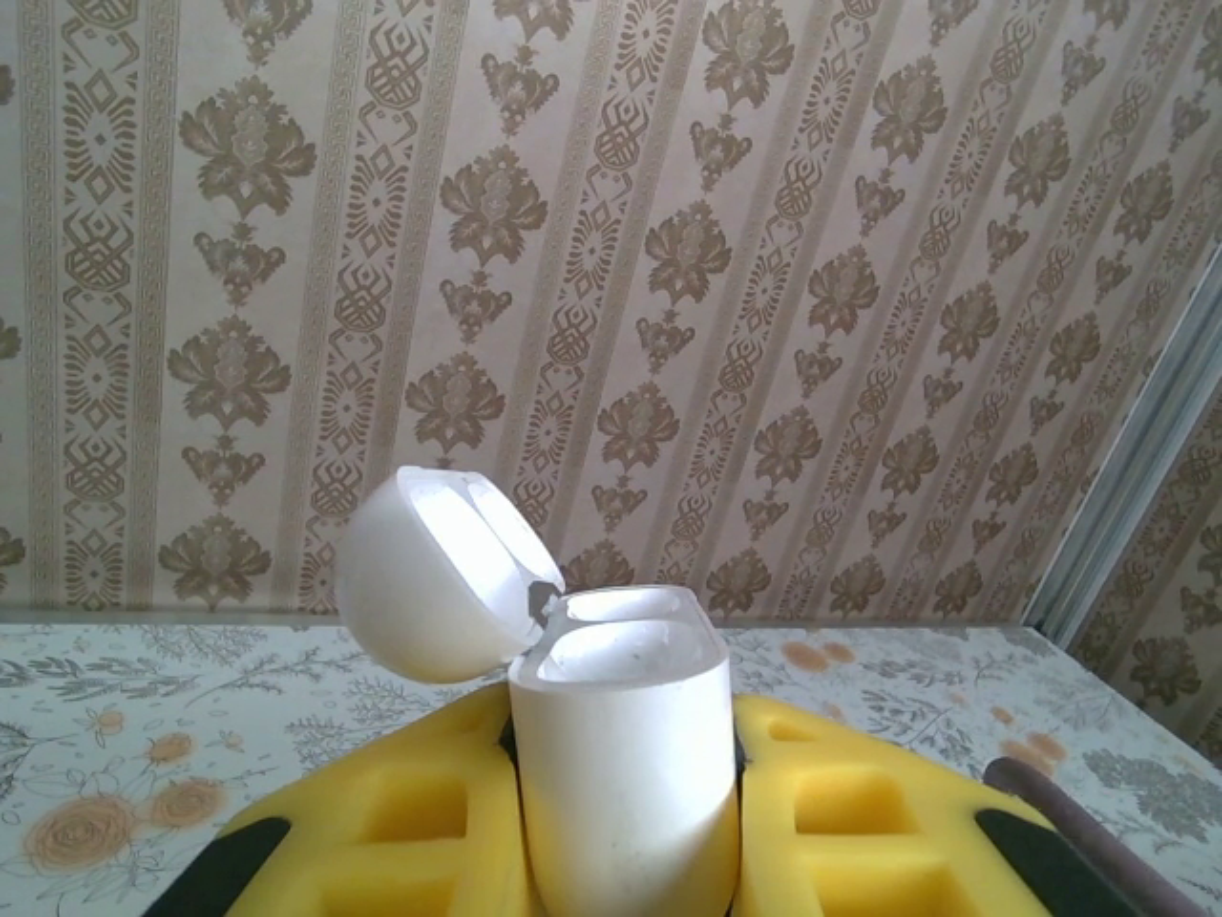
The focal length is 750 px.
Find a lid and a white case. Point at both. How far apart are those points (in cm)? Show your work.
Lid: pixel (445, 574), depth ≈ 7.0 cm
White case: pixel (629, 746), depth ≈ 6.7 cm
Offset in the image plane ≈ 2.3 cm
Depth offset = 7.0 - 6.7 = 0.3 cm
Distance = √(offset in the image plane² + depth offset²) = √(2.3² + 0.3²) = 2.3 cm
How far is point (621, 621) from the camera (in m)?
0.088
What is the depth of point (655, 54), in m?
0.466
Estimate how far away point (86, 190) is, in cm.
39.8
